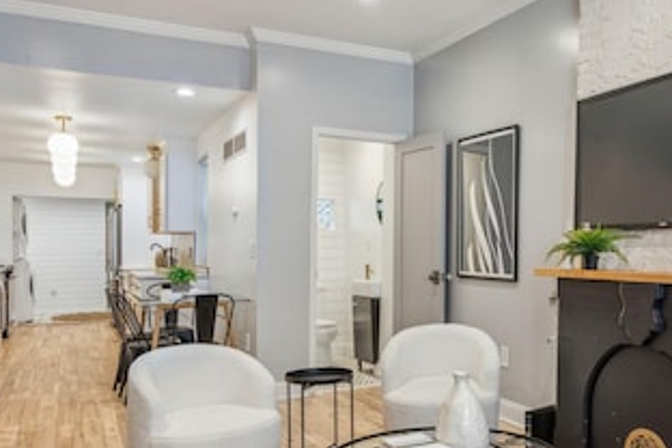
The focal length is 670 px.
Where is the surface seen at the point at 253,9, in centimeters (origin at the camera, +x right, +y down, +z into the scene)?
(-55, -153, 500)

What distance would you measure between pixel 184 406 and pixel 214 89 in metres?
3.09

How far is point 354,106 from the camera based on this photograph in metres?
5.75

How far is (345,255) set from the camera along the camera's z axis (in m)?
7.58

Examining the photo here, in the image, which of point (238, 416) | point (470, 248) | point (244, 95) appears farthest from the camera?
point (244, 95)

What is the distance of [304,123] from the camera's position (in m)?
5.58

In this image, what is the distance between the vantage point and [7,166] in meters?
11.5

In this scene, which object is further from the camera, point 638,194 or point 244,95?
point 244,95

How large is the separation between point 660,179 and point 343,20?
9.39 feet

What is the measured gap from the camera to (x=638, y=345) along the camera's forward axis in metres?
2.96

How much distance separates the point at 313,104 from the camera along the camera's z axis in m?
5.61

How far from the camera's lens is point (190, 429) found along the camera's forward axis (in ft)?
9.80

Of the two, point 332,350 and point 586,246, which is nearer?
point 586,246

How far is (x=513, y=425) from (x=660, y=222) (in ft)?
6.12

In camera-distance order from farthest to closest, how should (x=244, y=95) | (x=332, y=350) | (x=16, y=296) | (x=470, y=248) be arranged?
1. (x=16, y=296)
2. (x=332, y=350)
3. (x=244, y=95)
4. (x=470, y=248)

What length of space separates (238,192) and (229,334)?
126 cm

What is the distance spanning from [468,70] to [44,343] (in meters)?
6.35

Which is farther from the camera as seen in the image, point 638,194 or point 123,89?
point 123,89

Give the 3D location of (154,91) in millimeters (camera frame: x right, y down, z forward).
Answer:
(-1458, -1098, 5961)

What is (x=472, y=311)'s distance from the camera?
191 inches

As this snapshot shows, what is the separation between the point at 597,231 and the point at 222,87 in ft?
11.5

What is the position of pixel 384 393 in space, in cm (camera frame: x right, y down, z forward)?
(27, 91, 356)

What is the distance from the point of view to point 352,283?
23.3ft
